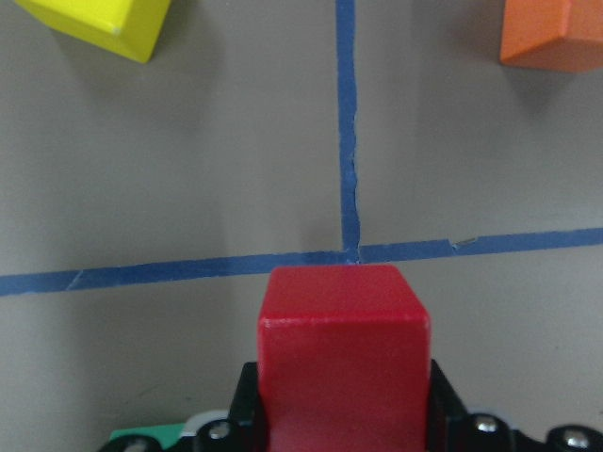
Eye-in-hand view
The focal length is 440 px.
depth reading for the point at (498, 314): 24.7 cm
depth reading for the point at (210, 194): 22.0 cm
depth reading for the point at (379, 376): 12.4 cm
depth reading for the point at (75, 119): 20.8 cm
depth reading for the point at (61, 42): 20.3 cm
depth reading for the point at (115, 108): 20.9 cm
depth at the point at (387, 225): 23.3 cm
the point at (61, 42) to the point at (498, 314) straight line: 26.5 cm
